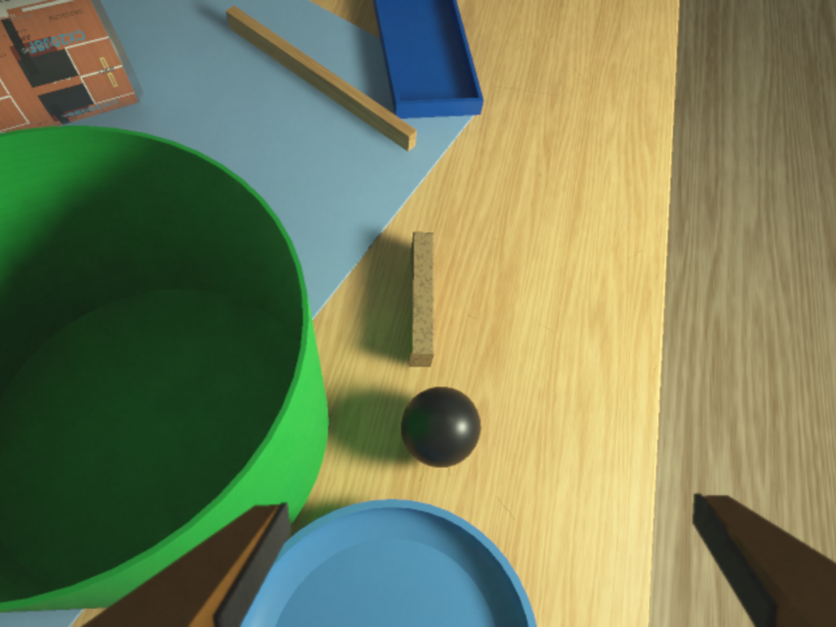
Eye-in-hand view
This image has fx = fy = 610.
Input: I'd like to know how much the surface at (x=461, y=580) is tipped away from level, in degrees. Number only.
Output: 0
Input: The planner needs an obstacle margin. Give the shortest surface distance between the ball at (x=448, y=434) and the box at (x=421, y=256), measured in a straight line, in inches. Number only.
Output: 0.8
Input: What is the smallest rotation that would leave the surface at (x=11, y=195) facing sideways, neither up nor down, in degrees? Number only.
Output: 0
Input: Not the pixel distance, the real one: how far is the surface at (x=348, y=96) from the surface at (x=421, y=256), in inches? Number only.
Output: 5.4
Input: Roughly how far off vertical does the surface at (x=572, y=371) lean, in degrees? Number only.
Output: 90
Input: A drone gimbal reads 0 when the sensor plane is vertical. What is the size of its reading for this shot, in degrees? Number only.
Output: 65
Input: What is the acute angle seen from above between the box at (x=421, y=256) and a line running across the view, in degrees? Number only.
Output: 89
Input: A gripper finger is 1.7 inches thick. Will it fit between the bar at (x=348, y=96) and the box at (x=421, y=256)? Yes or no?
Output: Yes
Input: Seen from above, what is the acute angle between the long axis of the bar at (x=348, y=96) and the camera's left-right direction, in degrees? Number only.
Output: 38
